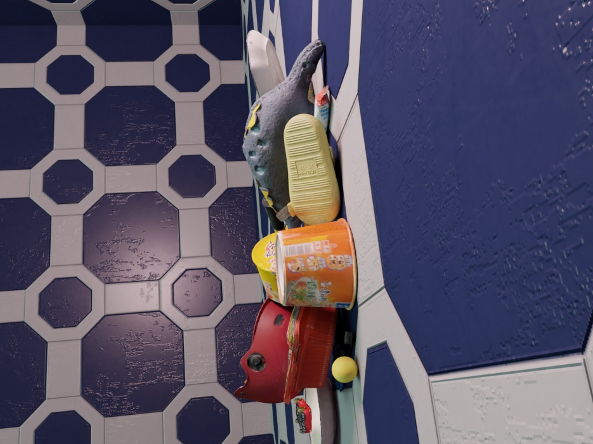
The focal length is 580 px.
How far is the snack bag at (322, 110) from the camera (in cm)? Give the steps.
Edge pixels: (325, 86), (325, 129)
Physical size across the view ~ 7.6 cm
Size in pixels = 129 - 86 = 43 px
Distance from the camera = focal length * physical size / size in pixels = 580 * 7.6 / 43 = 102.5 cm
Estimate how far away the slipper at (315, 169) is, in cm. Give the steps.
Edge pixels: (308, 114), (315, 224)
Physical size across the view ~ 18.7 cm
Size in pixels = sqrt((315 - 308)**2 + (224 - 114)**2) = 110 px
Distance from the camera = focal length * physical size / size in pixels = 580 * 18.7 / 110 = 98.6 cm
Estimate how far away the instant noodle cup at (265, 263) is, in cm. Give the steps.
Edge pixels: (273, 232), (275, 302)
Physical size across the view ~ 15.2 cm
Size in pixels = sqrt((275 - 273)**2 + (302 - 232)**2) = 70 px
Distance from the camera = focal length * physical size / size in pixels = 580 * 15.2 / 70 = 125.9 cm
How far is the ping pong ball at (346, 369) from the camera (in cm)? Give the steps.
Edge pixels: (344, 356), (344, 383)
Physical size across the view ~ 4.3 cm
Size in pixels = 383 - 356 = 27 px
Distance from the camera = focal length * physical size / size in pixels = 580 * 4.3 / 27 = 92.4 cm
